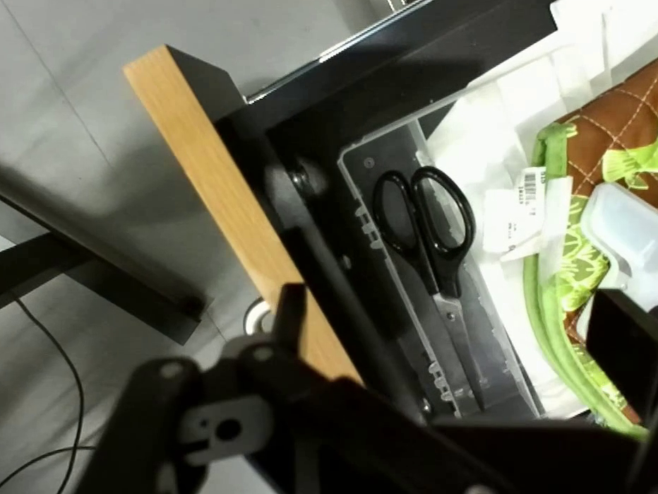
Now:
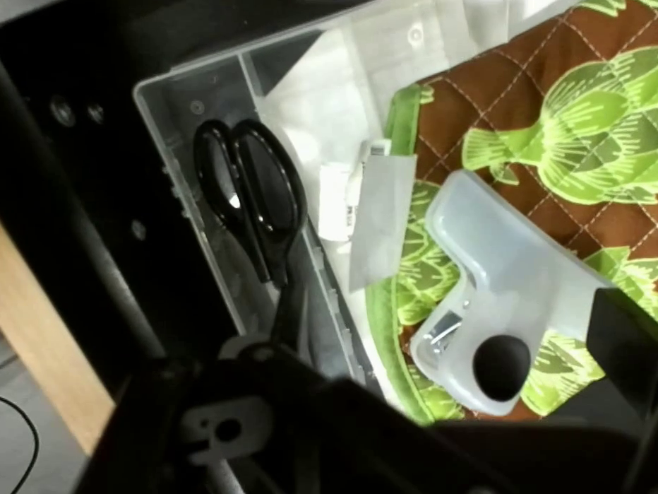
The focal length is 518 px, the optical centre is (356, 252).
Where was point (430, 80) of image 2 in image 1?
[568, 118]
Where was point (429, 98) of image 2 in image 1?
[574, 132]
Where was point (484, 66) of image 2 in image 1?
[611, 102]
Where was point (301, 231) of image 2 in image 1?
[471, 248]
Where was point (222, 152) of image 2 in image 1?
[402, 193]
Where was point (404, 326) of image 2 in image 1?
[567, 312]
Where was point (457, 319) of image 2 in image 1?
hidden
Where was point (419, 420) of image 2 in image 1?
[586, 389]
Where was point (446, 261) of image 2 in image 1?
[597, 255]
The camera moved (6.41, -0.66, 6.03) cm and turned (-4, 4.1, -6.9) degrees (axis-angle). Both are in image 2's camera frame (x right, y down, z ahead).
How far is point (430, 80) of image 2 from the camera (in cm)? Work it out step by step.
Same point in image 1: (568, 118)
Lens distortion: small
Corrected for the turn = (568, 118) rotated by (4, -4.1, 6.9) degrees = (546, 107)
Disparity in x = 546 - 430 = 116 px
Pixels from centre = 546 - 356 = 190 px
Depth = (focal length * move right - pixels from centre * move ahead) / disparity = (518 * 6.41 - 190 * 6.03) / 116 = (3320.38 - 1145.7) / 116 = 2174.68 / 116 = 18.7 cm
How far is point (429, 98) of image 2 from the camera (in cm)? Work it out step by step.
Same point in image 1: (574, 132)
Lens distortion: small
Corrected for the turn = (574, 132) rotated by (4, -4.1, 6.9) degrees = (550, 122)
Disparity in x = 550 - 429 = 121 px
Pixels from centre = 550 - 356 = 194 px
Depth = (focal length * move right - pixels from centre * move ahead) / disparity = (518 * 6.41 - 194 * 6.03) / 121 = (3320.38 - 1169.82) / 121 = 2150.56 / 121 = 17.8 cm
